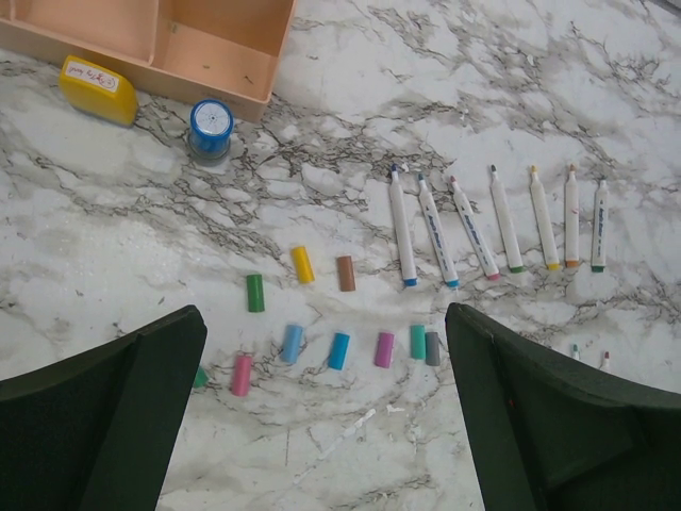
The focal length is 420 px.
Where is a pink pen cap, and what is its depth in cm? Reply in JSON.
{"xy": [386, 340], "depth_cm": 37.2}
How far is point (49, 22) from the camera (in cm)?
28.2
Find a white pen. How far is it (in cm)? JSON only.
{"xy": [427, 201], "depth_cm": 39.1}
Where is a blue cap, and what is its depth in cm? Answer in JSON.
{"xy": [294, 330], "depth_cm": 34.4}
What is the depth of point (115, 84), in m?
0.266
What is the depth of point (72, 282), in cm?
29.8
